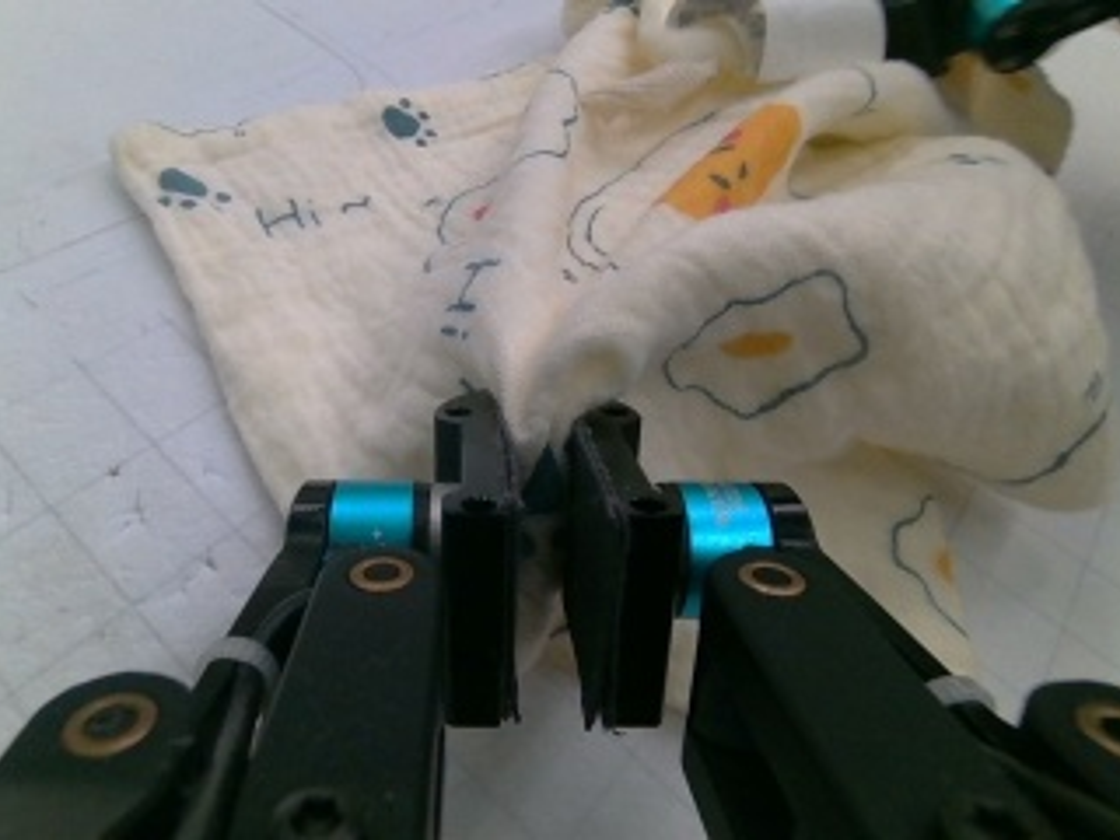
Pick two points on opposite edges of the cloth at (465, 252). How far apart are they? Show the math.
Physical size ≈ 20.1 cm
Edge pixels: (120, 167), (1106, 410)
Size in the image = √((1106 − 120)² + (410 − 167)²) = 1016 px
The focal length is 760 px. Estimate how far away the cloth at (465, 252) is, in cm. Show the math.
Depth = focal length × physical size / size in the image = 760 × 20.1 / 1016 = 15.0 cm
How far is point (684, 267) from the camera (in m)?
0.106
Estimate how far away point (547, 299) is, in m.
0.128
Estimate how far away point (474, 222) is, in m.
0.178
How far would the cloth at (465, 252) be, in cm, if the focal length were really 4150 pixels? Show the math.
Depth = focal length × physical size / size in the image = 4150 × 20.1 / 1016 = 82.1 cm
